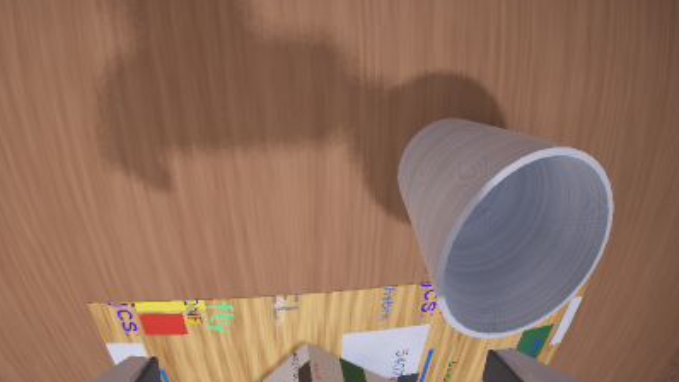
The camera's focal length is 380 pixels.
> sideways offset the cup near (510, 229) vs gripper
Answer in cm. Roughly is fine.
Right: 11 centimetres
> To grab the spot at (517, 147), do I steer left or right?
Right
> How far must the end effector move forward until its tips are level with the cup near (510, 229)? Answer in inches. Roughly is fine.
4 inches
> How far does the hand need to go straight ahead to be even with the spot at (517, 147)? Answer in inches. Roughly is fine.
1 inch
